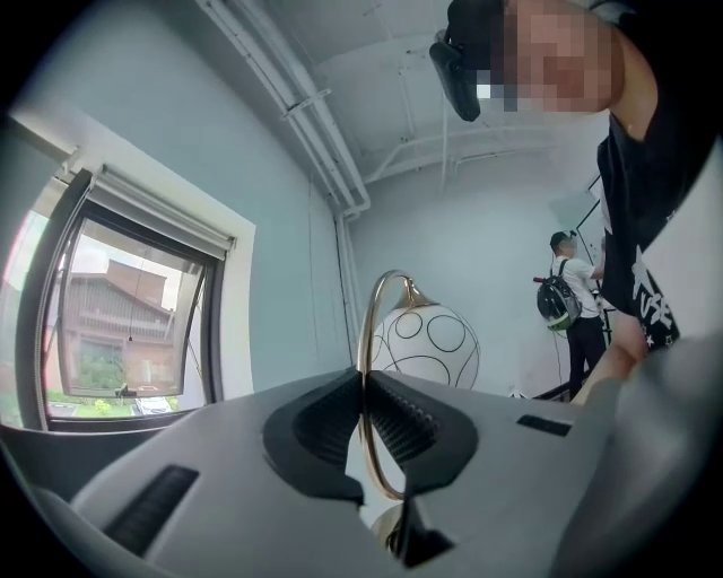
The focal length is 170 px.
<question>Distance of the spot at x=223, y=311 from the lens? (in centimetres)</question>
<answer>65.8 cm</answer>
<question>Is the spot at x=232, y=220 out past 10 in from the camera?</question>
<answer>yes</answer>
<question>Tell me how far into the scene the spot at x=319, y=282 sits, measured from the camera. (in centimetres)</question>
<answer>122.0 cm</answer>
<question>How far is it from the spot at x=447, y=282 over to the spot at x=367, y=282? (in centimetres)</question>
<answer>90.0 cm</answer>
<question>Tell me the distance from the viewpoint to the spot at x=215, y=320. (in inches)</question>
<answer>25.2 in</answer>
